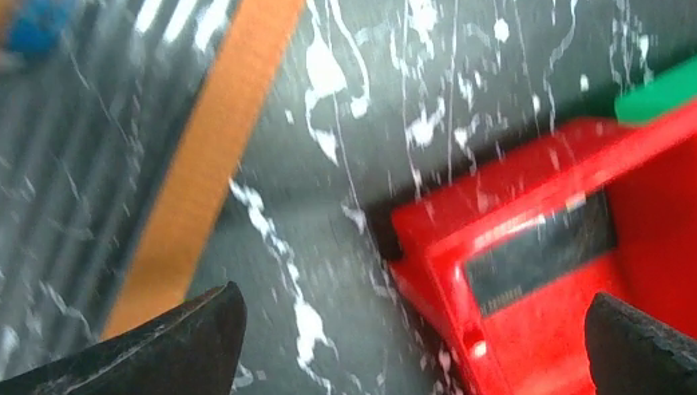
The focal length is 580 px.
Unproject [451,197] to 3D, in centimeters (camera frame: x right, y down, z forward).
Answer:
(4.3, 0.0, 23.5)

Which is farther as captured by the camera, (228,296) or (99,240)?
(99,240)

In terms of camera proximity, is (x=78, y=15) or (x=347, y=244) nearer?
(x=78, y=15)

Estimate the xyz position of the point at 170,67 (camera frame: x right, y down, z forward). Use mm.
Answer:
(-63, -47, 221)

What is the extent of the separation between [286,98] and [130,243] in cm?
8.1

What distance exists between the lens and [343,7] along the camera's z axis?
0.233 m

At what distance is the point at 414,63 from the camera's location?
243 mm

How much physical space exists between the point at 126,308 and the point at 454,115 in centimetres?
15.3

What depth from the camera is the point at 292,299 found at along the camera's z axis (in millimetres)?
248

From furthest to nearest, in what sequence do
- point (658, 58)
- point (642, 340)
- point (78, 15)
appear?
point (658, 58) → point (78, 15) → point (642, 340)

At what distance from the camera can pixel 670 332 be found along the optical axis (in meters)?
0.102

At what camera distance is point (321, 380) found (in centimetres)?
25.8

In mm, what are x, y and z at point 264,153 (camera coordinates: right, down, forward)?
(-32, -17, 236)

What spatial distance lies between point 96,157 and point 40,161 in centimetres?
1.8

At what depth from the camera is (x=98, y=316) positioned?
0.231 meters

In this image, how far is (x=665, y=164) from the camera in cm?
21.5

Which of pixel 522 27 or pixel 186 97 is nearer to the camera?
pixel 186 97

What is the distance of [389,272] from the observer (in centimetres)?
25.4

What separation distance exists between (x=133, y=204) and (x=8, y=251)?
4.5 cm

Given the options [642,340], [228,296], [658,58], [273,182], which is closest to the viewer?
[642,340]

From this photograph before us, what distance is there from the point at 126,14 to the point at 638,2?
219mm

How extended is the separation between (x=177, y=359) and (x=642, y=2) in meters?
0.258

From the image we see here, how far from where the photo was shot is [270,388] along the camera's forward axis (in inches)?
9.95
